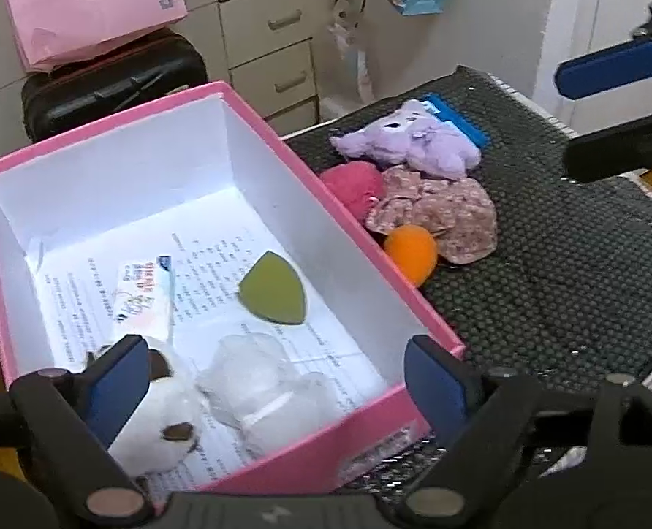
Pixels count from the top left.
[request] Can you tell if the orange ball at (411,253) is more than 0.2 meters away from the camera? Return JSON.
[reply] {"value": true}
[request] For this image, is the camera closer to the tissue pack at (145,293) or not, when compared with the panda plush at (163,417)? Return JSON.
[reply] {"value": false}
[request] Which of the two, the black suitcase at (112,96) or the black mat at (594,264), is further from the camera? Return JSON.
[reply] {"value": "black suitcase"}
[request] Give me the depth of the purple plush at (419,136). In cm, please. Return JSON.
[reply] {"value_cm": 44.4}
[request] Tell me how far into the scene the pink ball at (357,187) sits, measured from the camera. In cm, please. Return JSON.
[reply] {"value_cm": 43.0}
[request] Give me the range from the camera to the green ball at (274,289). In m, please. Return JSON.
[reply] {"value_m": 0.386}
